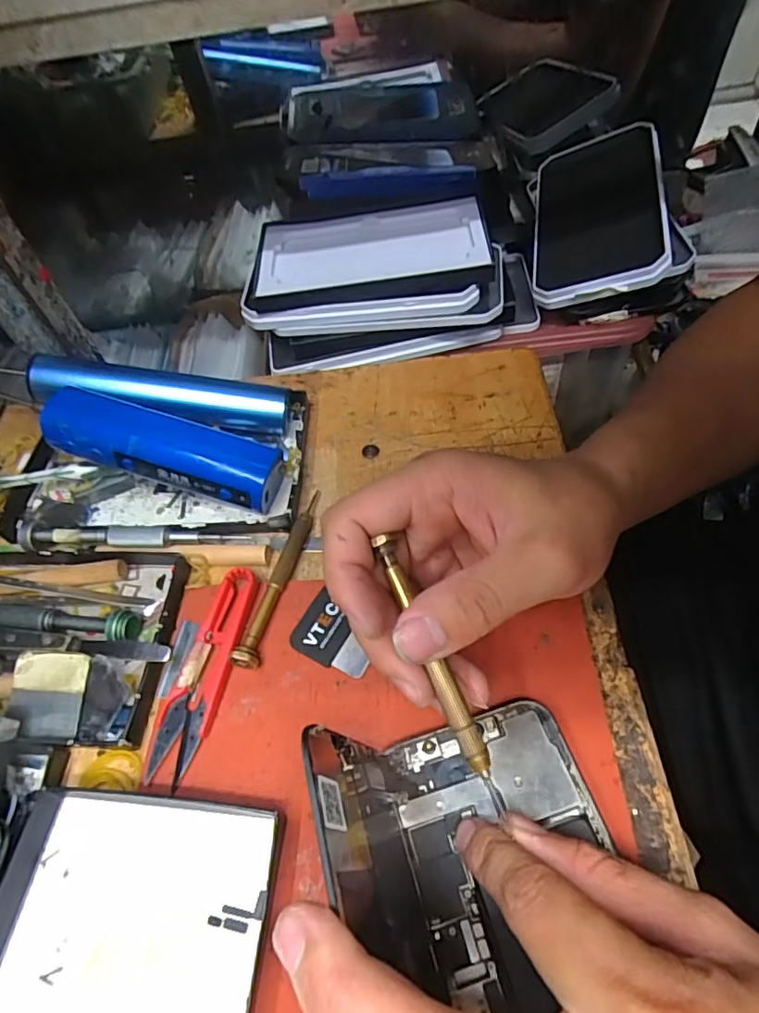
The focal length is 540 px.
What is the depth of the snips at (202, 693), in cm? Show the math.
Edge pixels: (246, 569), (172, 792)
Physical span across the line of sight ~ 11.2 cm
Apparent span = sqrt((246 - 172)**2 + (792 - 569)**2) = 235 px
Depth = focal length * physical span / apparent span = 540 * 11.2 / 235 = 25.7 cm
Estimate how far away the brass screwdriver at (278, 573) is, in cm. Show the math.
Edge pixels: (320, 495), (238, 667)
Physical span across the line of sight ~ 10.1 cm
Apparent span = sqrt((320 - 238)**2 + (667 - 495)**2) = 191 px
Depth = focal length * physical span / apparent span = 540 * 10.1 / 191 = 28.6 cm
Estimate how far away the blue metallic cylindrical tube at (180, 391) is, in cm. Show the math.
Edge pixels: (26, 376), (291, 414)
Physical span across the line of sight ~ 16.4 cm
Apparent span = sqrt((291 - 26)**2 + (414 - 376)**2) = 268 px
Depth = focal length * physical span / apparent span = 540 * 16.4 / 268 = 33.0 cm
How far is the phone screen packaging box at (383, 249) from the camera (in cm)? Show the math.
Edge pixels: (251, 274), (490, 241)
Physical span across the line of sight ~ 17.8 cm
Apparent span = sqrt((490 - 251)**2 + (274 - 241)**2) = 241 px
Depth = focal length * physical span / apparent span = 540 * 17.8 / 241 = 39.9 cm
